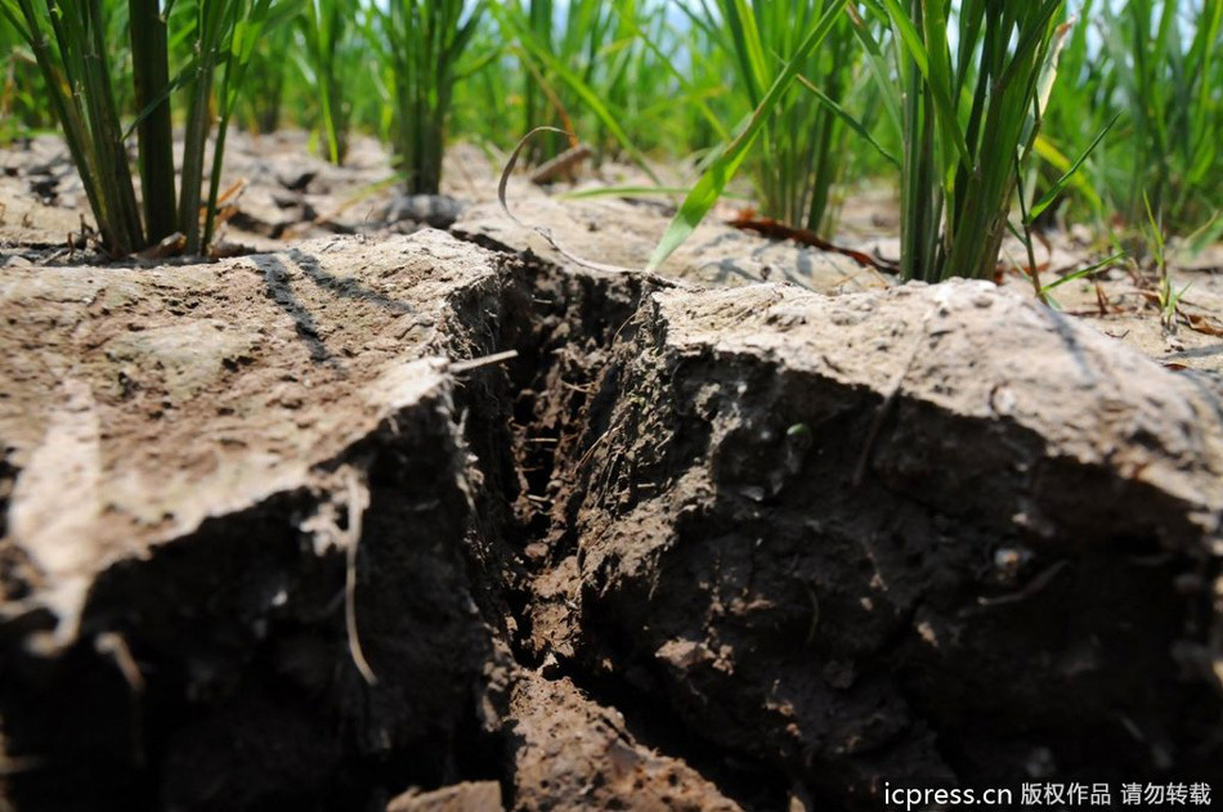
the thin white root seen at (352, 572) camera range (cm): 21.5
